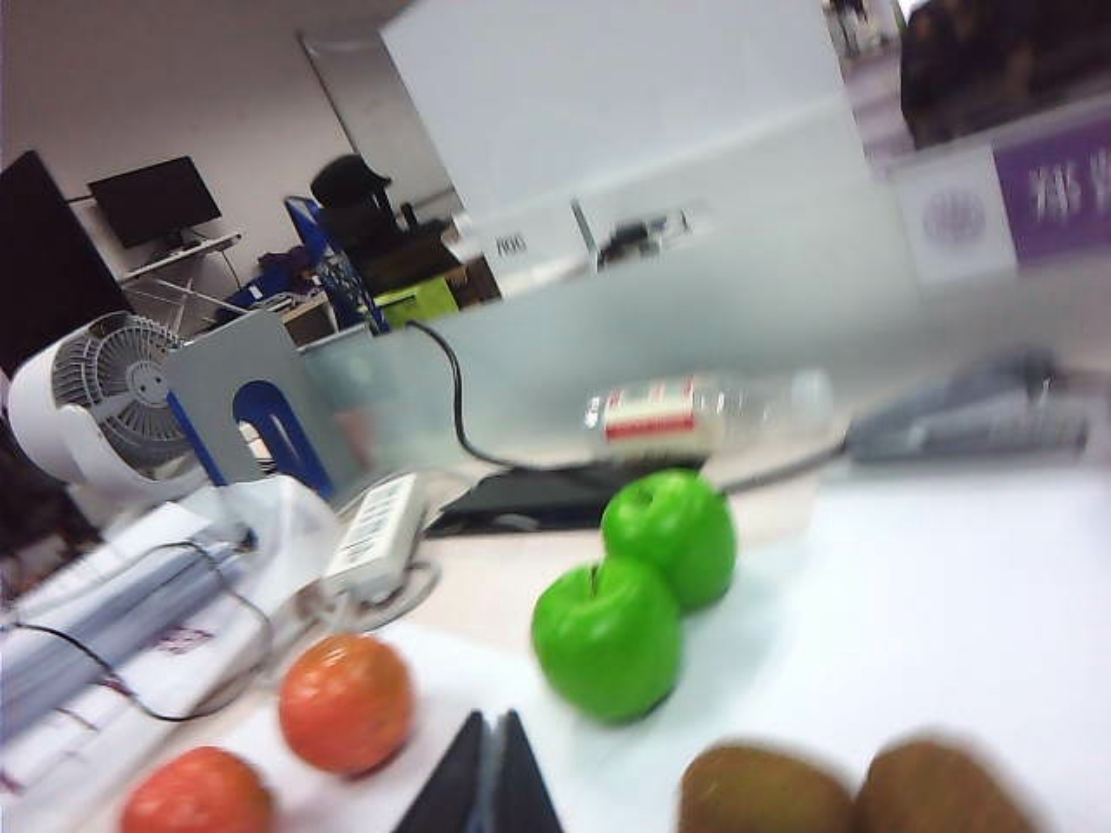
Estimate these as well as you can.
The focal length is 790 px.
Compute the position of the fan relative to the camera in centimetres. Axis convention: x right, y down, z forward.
(-55.4, 0.2, 92.7)
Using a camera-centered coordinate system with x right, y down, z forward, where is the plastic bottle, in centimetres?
(10.7, 0.1, 62.4)
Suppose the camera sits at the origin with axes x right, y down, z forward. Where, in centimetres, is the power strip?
(-15.8, 12.1, 63.3)
